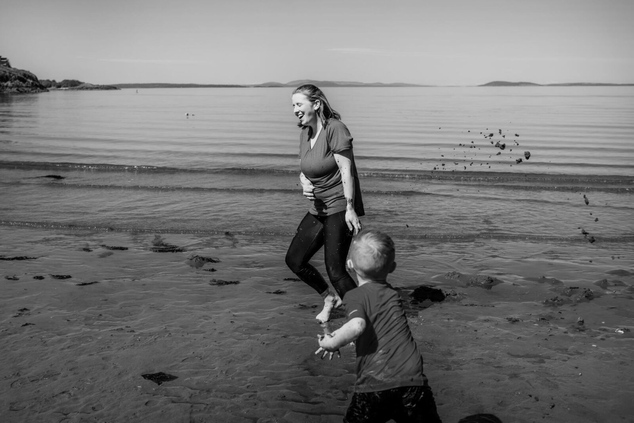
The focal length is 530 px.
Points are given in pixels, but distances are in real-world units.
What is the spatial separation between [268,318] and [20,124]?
33.9m

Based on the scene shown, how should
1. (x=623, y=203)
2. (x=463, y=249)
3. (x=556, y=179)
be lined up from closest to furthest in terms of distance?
(x=463, y=249) → (x=623, y=203) → (x=556, y=179)

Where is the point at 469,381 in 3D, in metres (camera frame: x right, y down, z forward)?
(1.18, 1.33, 4.09)

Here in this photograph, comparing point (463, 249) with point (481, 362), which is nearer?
point (481, 362)

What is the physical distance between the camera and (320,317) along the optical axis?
17.1 feet

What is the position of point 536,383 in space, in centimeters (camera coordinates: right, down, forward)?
(169, 133, 405)

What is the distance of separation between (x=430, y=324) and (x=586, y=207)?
805cm

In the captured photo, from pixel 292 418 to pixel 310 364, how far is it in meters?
0.79

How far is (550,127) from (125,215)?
25.8 m

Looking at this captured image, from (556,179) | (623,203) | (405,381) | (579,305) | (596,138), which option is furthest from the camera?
(596,138)

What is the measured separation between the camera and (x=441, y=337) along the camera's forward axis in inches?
193

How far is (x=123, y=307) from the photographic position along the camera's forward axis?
5516mm

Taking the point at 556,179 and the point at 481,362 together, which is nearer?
the point at 481,362

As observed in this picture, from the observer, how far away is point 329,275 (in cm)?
463

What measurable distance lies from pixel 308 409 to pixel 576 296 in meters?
3.74

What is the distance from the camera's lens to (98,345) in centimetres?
457

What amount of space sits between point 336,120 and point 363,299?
2.10m

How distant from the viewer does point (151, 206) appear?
444 inches

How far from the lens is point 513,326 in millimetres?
5148

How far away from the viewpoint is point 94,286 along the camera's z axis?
20.0ft

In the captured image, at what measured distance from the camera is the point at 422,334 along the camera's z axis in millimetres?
4965

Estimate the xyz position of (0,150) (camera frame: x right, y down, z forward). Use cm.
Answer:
(-1269, -244, 2105)

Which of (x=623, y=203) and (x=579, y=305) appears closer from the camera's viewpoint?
(x=579, y=305)
